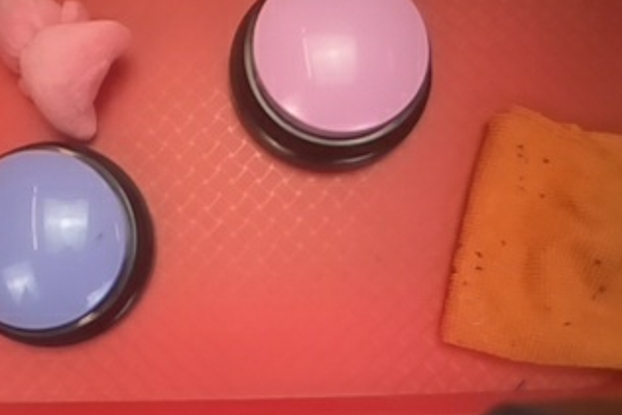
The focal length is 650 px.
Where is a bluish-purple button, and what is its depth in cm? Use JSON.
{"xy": [44, 235], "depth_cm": 25.9}
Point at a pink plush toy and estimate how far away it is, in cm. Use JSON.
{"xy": [52, 50], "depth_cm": 25.7}
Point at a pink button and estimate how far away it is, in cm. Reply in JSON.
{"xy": [339, 50], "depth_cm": 26.1}
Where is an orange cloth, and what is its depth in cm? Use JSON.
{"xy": [573, 246], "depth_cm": 27.4}
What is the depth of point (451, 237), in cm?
29.2
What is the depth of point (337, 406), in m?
0.283
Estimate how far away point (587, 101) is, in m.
0.298
